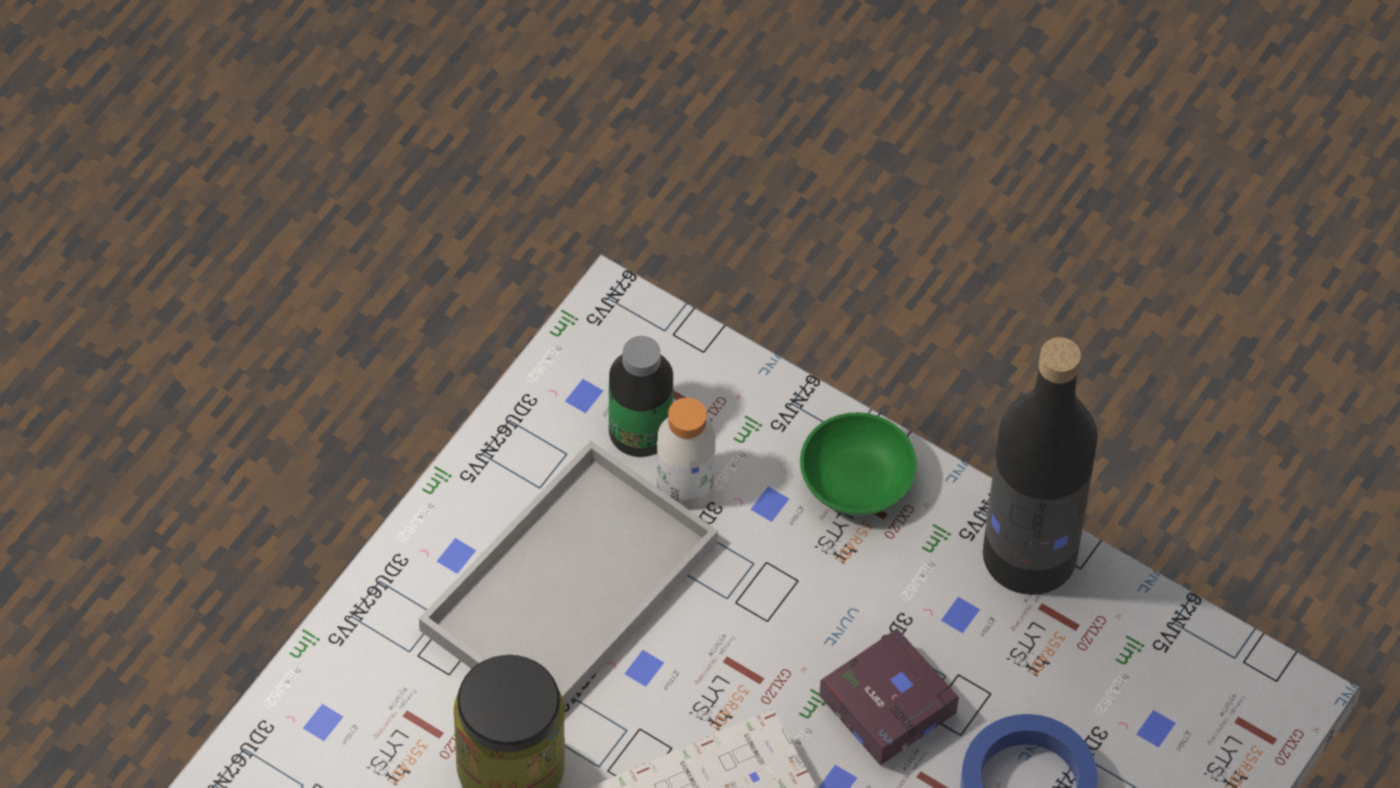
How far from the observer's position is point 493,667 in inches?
146.47

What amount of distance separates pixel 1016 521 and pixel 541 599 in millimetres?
384

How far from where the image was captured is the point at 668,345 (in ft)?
13.145

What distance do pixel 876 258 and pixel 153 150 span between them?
2.480 feet

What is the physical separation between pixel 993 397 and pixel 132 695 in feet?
2.992

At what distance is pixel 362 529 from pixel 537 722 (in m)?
1.156

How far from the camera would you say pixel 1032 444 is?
3720 millimetres

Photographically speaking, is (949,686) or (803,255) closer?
(949,686)

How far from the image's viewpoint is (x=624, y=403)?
12.749 ft

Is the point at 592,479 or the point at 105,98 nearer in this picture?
the point at 592,479

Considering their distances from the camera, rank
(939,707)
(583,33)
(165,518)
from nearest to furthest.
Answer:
(939,707), (165,518), (583,33)

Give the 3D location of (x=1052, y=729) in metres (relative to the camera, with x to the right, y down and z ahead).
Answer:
(0.274, 0.261, 3.801)

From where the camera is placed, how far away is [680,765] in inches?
148.36

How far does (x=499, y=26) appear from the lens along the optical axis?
5.148m

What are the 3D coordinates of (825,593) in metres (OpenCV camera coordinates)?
(0.100, 0.159, 3.888)

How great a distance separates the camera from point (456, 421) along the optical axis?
16.056 feet

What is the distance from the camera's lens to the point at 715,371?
399.4 cm
